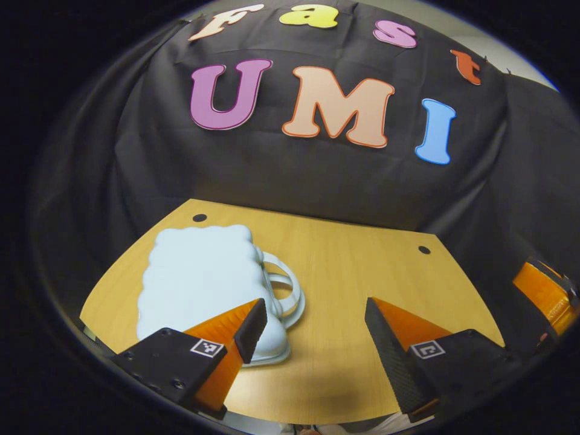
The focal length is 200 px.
Give me the range from the camera to the spot at <344, 203>. Answer in centimetres. Answer: 65.8 centimeters
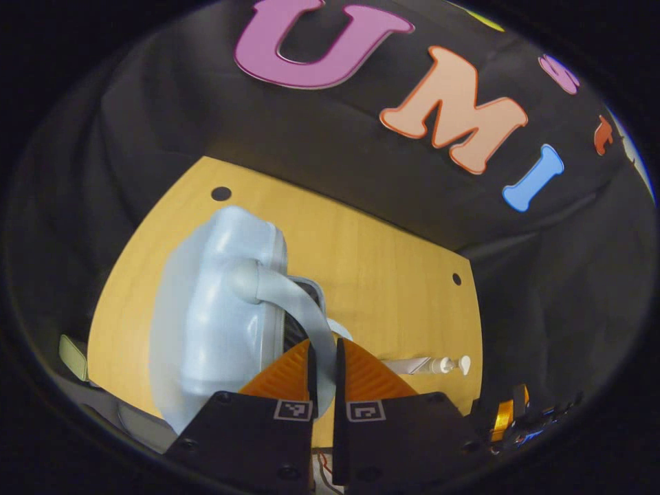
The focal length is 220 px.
Give me the range from the camera to the spot at <370, 120>. Answer in centimetres. Answer: 41.5 centimeters
